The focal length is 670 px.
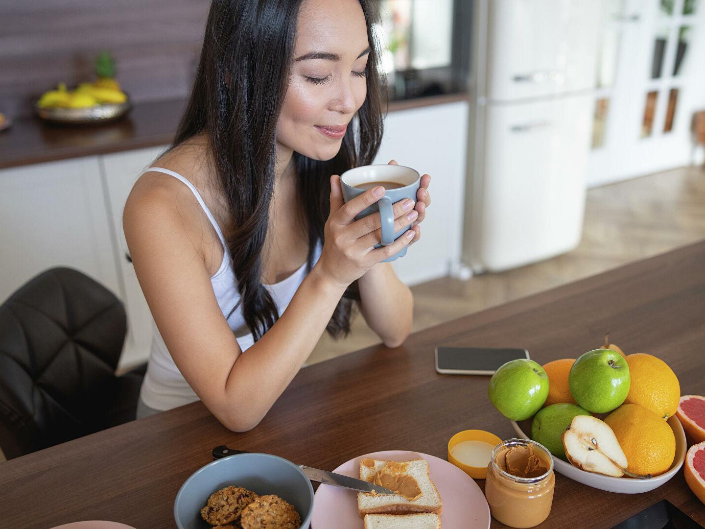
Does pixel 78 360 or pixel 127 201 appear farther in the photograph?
pixel 78 360

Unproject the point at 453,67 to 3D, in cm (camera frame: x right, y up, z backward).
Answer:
(45, 87, -296)

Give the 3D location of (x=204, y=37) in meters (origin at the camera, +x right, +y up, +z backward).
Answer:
(-0.24, 0.37, -1.10)

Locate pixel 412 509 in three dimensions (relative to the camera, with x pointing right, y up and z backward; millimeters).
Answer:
(72, -292, -801)

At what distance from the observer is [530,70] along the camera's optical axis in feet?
9.19

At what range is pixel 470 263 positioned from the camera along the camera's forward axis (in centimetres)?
321

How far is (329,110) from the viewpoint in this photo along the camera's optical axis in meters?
1.08

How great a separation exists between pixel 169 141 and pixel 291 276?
3.72ft

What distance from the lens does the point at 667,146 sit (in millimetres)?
4486

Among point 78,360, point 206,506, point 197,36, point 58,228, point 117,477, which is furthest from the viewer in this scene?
point 197,36

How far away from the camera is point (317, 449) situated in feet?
3.11

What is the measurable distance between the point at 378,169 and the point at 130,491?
0.55 m

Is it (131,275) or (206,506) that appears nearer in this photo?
(206,506)

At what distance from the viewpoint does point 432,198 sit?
2.90 m

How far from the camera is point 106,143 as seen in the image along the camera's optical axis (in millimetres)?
2169

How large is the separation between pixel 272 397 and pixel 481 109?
2.19 metres

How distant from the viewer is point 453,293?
9.84ft

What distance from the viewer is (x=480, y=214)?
3.07 metres

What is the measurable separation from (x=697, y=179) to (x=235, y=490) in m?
4.41

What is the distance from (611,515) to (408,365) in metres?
0.42

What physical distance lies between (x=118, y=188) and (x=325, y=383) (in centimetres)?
143

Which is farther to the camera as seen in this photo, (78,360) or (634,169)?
(634,169)

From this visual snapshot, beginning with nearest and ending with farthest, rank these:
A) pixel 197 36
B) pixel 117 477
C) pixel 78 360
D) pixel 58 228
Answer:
pixel 117 477, pixel 78 360, pixel 58 228, pixel 197 36
